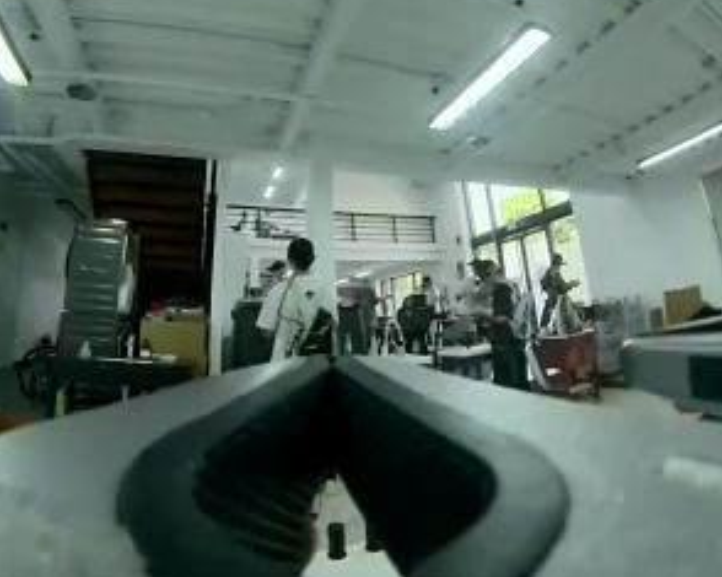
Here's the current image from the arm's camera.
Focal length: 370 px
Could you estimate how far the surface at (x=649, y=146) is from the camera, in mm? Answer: 3537 millimeters
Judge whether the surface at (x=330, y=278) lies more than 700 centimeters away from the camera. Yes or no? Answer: no
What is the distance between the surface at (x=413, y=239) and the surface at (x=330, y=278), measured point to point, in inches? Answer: 134.4 inches
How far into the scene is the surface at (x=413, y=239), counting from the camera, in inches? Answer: 250.2 inches
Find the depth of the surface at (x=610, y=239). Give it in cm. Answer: 551.8 centimeters
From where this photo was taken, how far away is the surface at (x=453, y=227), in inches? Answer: 253.7 inches
